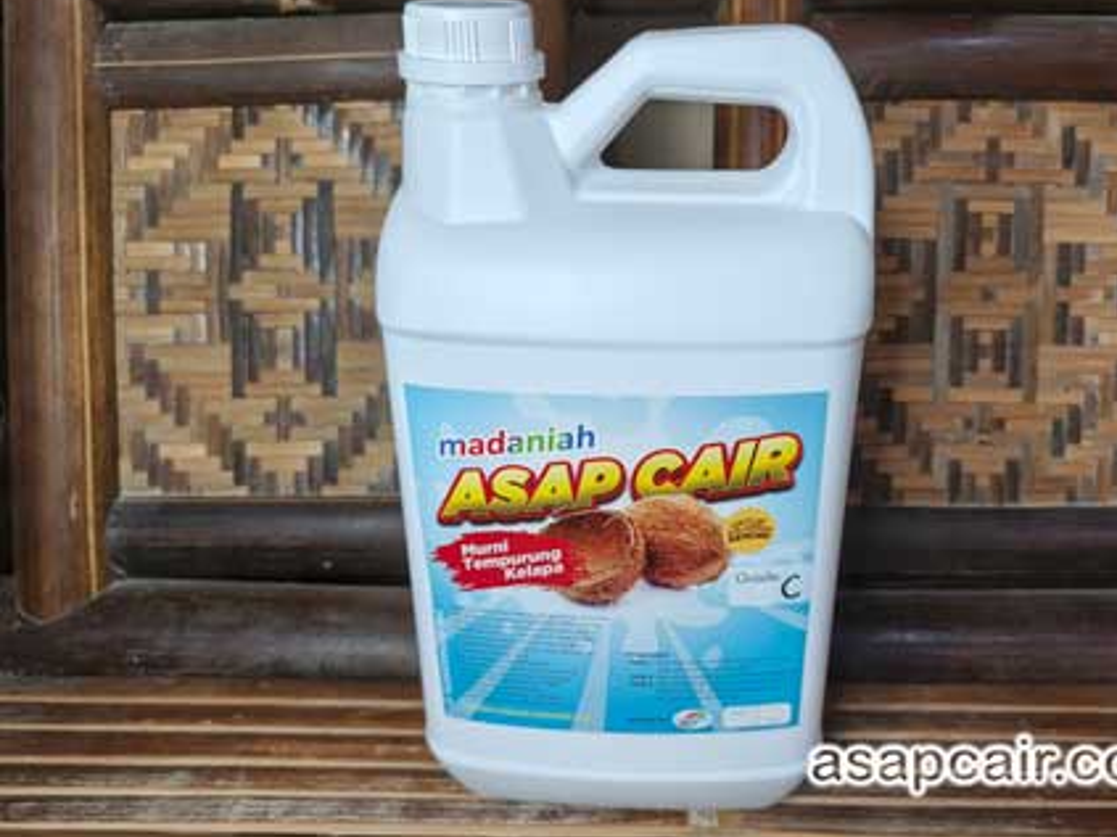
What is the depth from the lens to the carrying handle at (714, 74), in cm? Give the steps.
Opposite edges: (548, 112), (871, 152)
Physical size across the view: about 12.0 cm
Apparent size = sqrt((871 - 548)^2 + (152 - 112)^2) = 325 px
Focal length: about 840 px
Distance = focal length * physical size / apparent size = 840 * 12.0 / 325 = 31.0 cm
